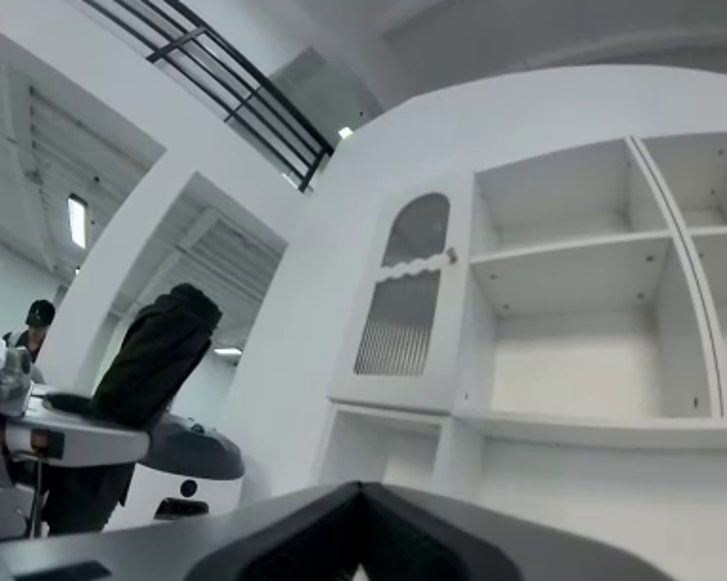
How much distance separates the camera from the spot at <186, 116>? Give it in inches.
about 62.2 in
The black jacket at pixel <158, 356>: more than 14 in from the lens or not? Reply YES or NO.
NO
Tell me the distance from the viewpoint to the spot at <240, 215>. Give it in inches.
about 75.8 in
